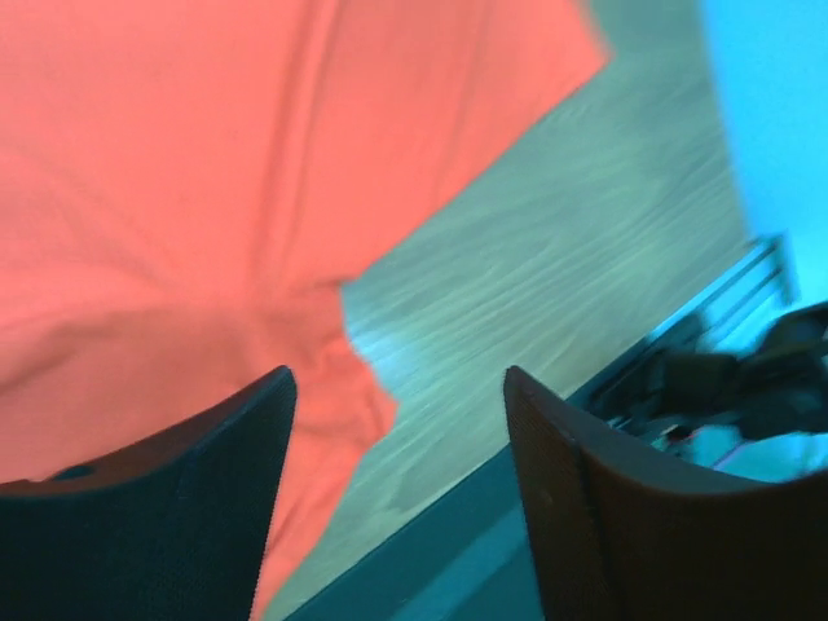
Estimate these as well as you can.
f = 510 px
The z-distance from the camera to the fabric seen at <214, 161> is twenty-three centimetres.
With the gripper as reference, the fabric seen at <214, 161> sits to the left.
